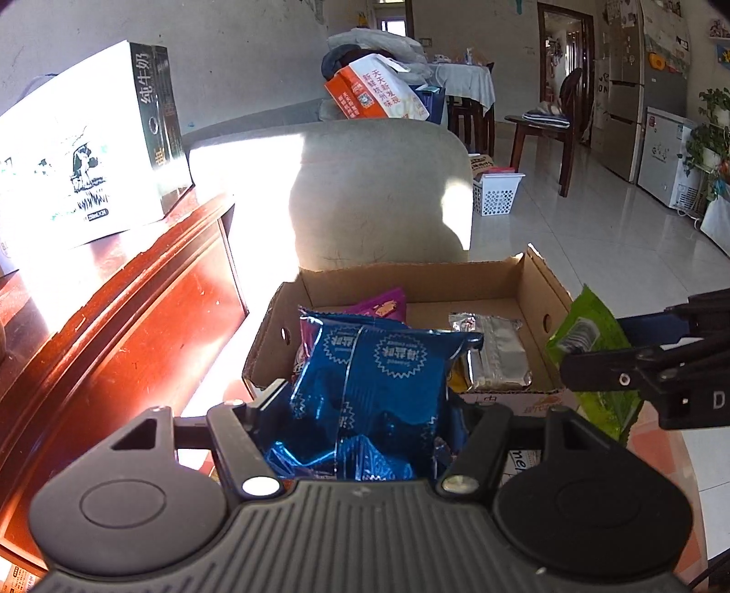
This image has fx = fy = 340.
- Work out how far the open cardboard box located at (411, 278) is from the camera's viewpoint. [millimeters] Just the number.
= 404
- Quick one: depth of the grey sofa located at (378, 192) in millimeters? Just the number.
= 365
- How far is the blue snack packet located at (378, 374) from me, looking through this camera in millimeters? Just the number.
= 118
- Calculate the distance from the open cardboard box located at (411, 278) to the red-brown wooden cabinet located at (136, 318). [millimeters] Just the number.
= 305
- What distance separates the spot at pixel (338, 443) from the camera in millimeters? Just the number.
= 114
- What is the distance between the camera and the red-brown wooden cabinet located at (136, 318) in millimeters? Just the number.
= 265
- Any idea how far the spot at pixel (537, 165) is from the green packet located at (589, 328) in millimeters? Just the number.
= 2695
- Depth estimate for the spot at pixel (537, 165), please. [millimeters] Just the number.
= 2239
